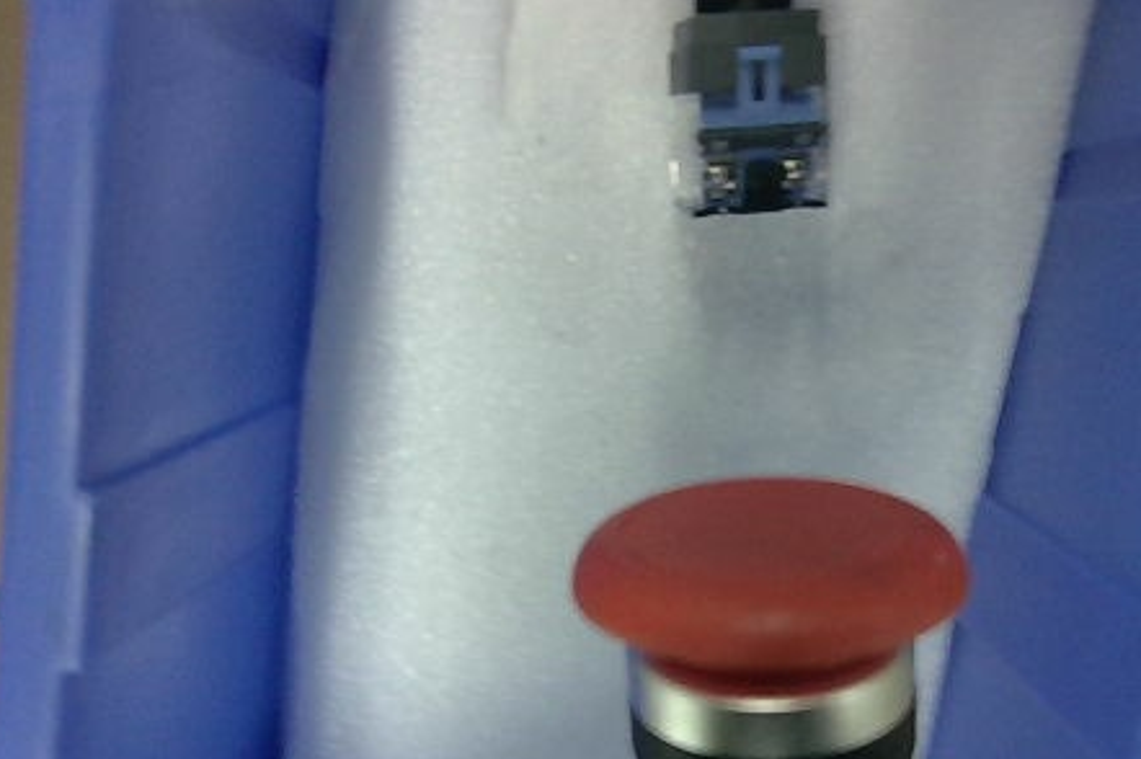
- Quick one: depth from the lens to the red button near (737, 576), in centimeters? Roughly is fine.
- 14cm
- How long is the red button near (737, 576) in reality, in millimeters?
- 49mm
